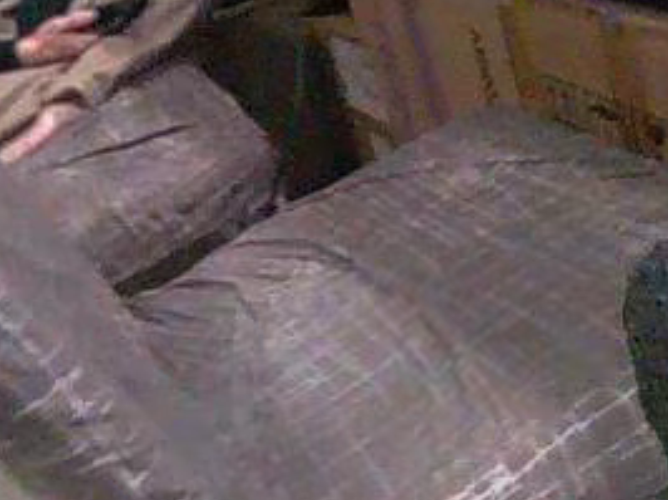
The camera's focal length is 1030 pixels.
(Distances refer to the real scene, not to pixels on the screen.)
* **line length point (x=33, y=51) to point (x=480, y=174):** 26.1 in
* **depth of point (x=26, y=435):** 16.3 in
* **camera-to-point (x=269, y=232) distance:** 34.4 in
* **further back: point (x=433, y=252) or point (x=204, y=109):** point (x=204, y=109)
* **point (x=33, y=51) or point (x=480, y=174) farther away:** point (x=33, y=51)
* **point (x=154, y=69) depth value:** 48.0 in
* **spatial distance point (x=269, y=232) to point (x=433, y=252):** 6.6 in
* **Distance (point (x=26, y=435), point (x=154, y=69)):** 33.9 in
